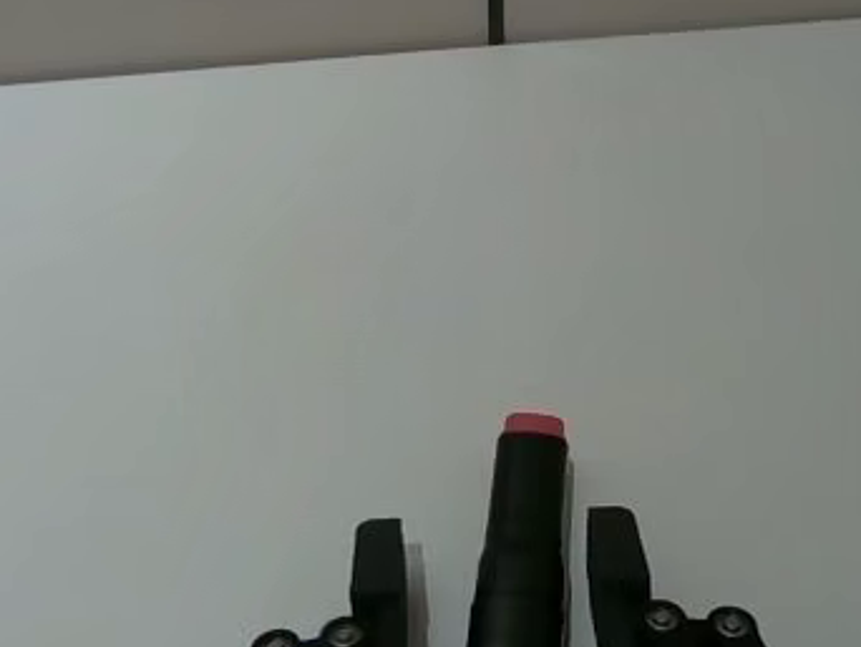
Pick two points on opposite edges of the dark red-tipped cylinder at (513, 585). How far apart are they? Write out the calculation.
Actual span ≈ 1.5 cm
Opposite edges: (477, 583), (565, 589)
Span in pixels = √((565 − 477)² + (589 − 583)²) = 88 px
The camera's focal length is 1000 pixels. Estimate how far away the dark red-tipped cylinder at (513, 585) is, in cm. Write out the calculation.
Distance = focal length × actual span ÷ span in pixels = 1000 × 1.5 ÷ 88 = 17.0 cm
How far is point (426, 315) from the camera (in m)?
0.226
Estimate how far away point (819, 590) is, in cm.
18.2
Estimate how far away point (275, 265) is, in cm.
23.6
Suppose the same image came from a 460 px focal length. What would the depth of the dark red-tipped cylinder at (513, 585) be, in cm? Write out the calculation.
Distance = focal length × actual span ÷ span in pixels = 460 × 1.5 ÷ 88 = 7.8 cm
